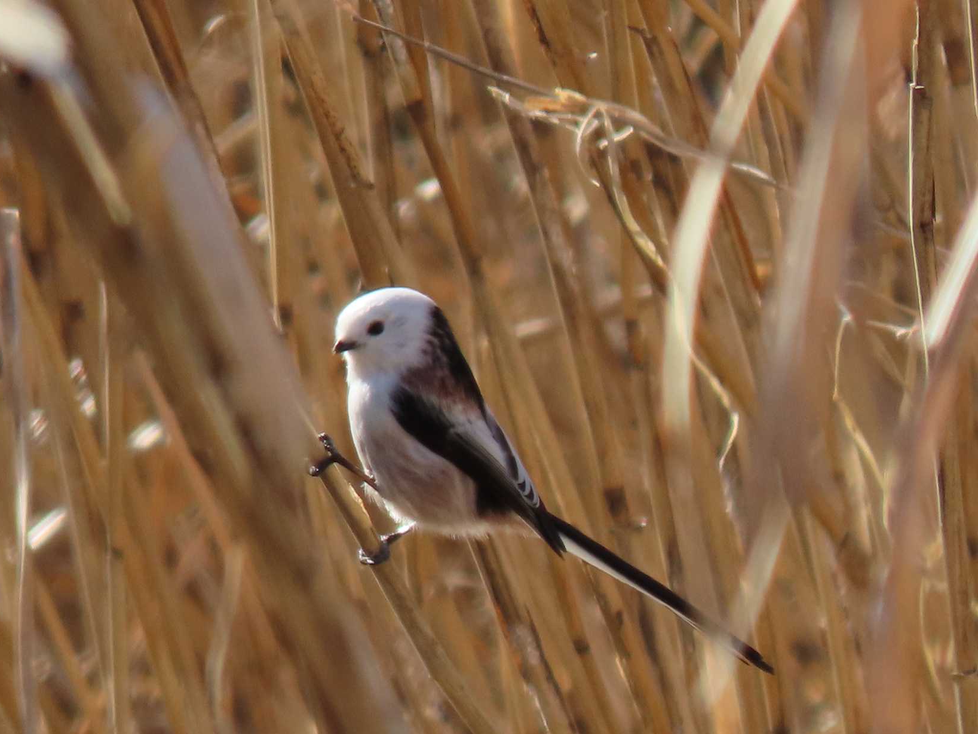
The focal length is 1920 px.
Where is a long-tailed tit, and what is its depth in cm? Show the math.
Position in the image: (454, 446)
Endpoints: (337, 336), (770, 670)
Size in the image = √((770 − 337)² + (670 − 336)²) = 547 px
Physical size ≈ 13.3 cm
Distance from the camera = focal length × physical size ÷ size in the image = 1920 × 13.3 ÷ 547 = 46.7 cm
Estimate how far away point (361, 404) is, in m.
0.470
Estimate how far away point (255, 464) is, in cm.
23.9
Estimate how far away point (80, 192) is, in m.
0.234
